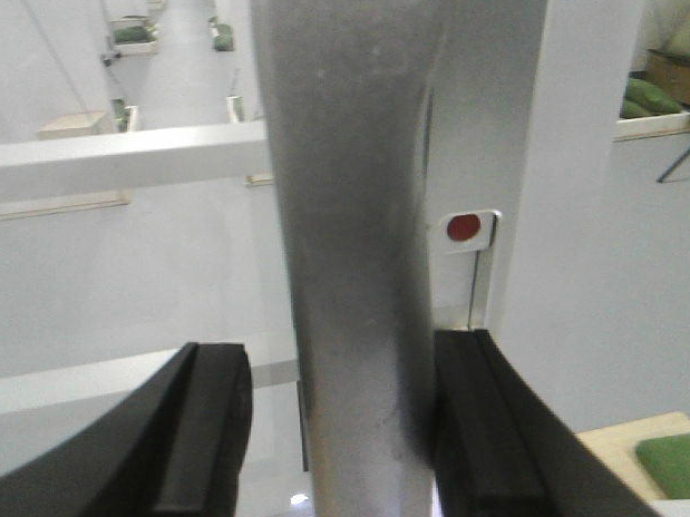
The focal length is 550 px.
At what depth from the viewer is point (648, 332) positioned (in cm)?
137.6

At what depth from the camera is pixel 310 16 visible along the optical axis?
0.220 ft

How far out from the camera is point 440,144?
254mm

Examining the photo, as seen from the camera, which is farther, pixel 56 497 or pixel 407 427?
pixel 407 427

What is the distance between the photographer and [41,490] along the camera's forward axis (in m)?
0.07

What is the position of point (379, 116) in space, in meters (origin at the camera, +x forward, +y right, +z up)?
(0.075, 0.005, 0.019)

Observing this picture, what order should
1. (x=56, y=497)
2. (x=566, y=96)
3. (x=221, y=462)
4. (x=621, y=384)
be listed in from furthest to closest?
(x=621, y=384)
(x=566, y=96)
(x=221, y=462)
(x=56, y=497)

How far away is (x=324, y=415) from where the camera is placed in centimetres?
10.3

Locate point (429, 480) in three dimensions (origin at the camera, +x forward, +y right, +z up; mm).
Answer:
(108, 16, -42)

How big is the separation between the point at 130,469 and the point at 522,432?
0.06 m

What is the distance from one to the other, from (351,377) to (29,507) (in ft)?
0.17

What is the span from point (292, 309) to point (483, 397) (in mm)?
35

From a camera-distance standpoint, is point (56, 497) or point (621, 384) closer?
point (56, 497)

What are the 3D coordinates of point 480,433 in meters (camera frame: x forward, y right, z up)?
(0.084, 0.020, -0.026)

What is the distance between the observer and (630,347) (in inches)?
52.60

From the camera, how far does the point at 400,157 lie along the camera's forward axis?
79mm

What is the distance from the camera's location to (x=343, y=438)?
0.342ft

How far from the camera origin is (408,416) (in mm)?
101

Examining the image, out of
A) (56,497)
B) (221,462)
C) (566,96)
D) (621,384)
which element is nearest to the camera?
(56,497)

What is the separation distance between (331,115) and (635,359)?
4.663 ft

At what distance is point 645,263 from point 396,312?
1786 millimetres

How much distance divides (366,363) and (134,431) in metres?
0.04

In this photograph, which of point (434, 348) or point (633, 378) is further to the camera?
point (633, 378)
